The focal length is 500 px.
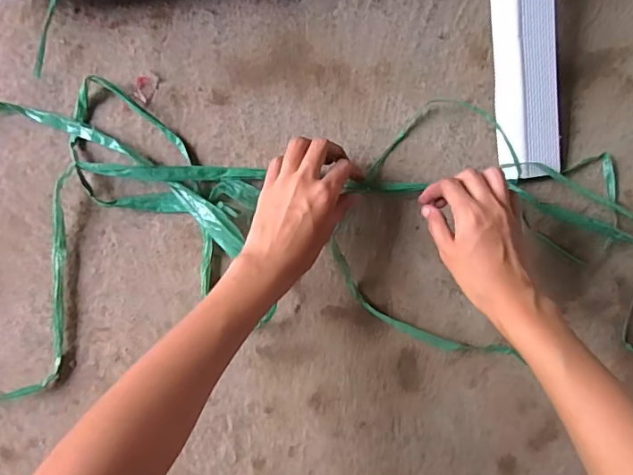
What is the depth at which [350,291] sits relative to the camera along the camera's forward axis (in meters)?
0.478

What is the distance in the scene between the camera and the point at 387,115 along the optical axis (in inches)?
19.13

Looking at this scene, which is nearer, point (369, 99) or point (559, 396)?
point (559, 396)

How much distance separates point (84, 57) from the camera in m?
0.491

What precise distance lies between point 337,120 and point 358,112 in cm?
2.2

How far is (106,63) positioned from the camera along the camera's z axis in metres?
0.489

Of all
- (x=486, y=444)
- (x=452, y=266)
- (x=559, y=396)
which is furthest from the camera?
(x=486, y=444)

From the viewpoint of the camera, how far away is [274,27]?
0.490 meters

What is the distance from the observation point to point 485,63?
486 mm

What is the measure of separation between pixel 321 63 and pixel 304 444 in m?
0.365

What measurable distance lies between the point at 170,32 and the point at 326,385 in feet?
1.209

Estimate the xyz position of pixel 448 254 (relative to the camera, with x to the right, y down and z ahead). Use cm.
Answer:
(10.5, 1.3, 38.9)

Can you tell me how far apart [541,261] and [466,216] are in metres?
0.155

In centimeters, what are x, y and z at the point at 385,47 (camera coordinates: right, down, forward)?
(7.0, -18.5, 48.7)

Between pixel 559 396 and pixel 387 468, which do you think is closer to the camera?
pixel 559 396

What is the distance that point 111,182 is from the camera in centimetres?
48.7

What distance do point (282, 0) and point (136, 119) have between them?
180mm

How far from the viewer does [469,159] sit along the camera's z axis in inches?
18.97

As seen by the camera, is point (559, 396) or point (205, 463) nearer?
point (559, 396)

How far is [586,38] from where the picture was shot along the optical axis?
1.607 feet

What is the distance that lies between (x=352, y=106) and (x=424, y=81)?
0.075 meters

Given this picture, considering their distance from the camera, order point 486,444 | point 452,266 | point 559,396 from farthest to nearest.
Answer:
point 486,444 → point 452,266 → point 559,396

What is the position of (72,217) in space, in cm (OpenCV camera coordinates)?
(-22.4, -1.8, 48.7)
